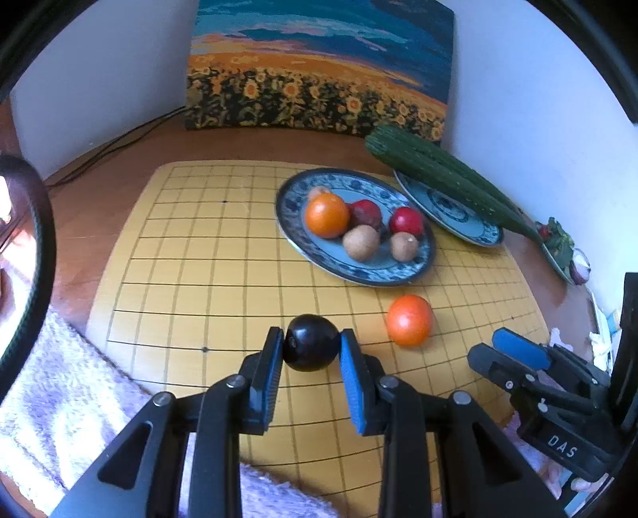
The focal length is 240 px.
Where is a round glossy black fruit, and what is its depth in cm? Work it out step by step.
Position in the image: (313, 340)
Opposite edges: (307, 371), (317, 315)
Size in the image = sqrt((317 - 307)**2 + (371 - 315)**2) = 57 px
True size ~ 2.7 cm
Depth = focal length * true size / size in the image = 240 * 2.7 / 57 = 11.4 cm
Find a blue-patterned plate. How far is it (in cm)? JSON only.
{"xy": [353, 186], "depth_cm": 24.1}
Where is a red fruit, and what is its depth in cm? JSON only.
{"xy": [406, 220], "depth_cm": 18.6}
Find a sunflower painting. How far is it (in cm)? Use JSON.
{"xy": [349, 67], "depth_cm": 29.2}
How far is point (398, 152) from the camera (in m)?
0.237
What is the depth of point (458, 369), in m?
0.144
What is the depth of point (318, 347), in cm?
10.6
